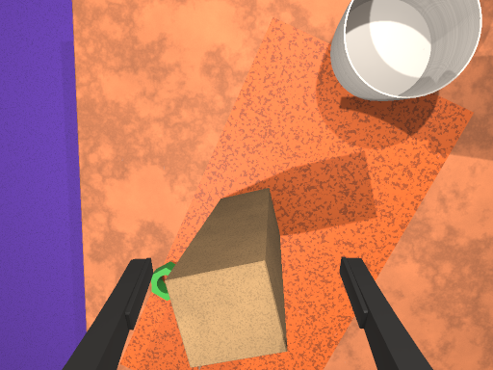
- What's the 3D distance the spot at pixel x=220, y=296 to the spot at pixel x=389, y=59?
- approximately 12.6 in
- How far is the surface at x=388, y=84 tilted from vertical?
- approximately 90°
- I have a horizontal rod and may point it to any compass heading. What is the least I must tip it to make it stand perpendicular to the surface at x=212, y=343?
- approximately 90°
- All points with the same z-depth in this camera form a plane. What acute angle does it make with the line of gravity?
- approximately 79°
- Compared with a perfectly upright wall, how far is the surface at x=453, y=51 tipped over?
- approximately 2°
